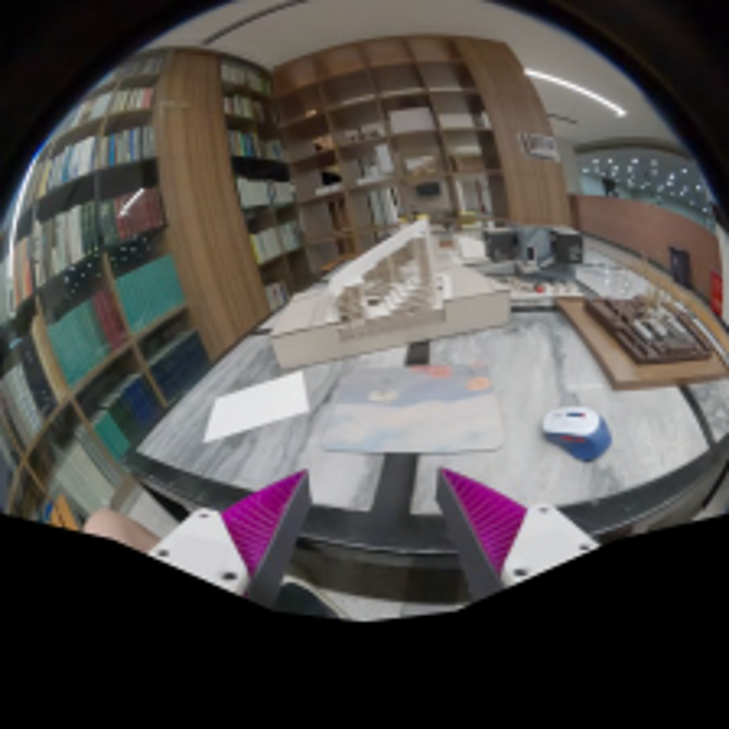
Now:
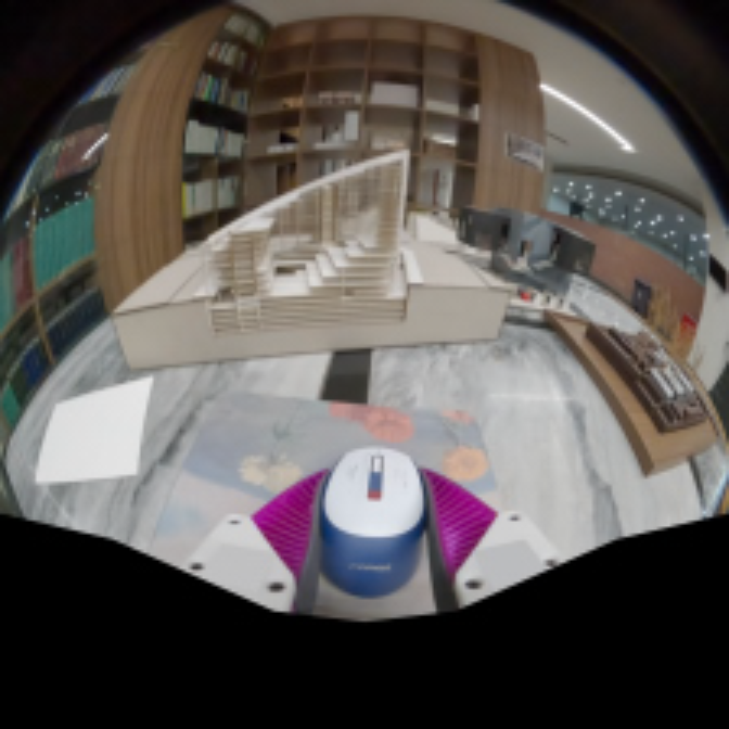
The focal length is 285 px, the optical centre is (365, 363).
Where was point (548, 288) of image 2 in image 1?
[557, 279]
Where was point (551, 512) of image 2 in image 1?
[527, 403]
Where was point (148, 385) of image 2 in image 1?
[300, 375]
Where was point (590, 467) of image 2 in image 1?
[561, 384]
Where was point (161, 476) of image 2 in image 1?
[324, 408]
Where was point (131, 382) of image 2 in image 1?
[286, 376]
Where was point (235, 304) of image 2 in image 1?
[351, 324]
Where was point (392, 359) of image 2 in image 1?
[442, 344]
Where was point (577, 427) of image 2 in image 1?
[556, 365]
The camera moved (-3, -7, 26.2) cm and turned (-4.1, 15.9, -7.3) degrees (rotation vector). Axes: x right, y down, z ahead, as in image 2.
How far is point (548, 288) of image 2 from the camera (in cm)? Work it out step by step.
Match in image 1: (557, 279)
Lens distortion: too large to triangulate
Depth by eye ≈ 57.6 cm
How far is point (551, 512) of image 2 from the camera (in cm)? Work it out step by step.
Match in image 1: (527, 403)
Lens distortion: too large to triangulate
Depth by eye ≈ 17.3 cm
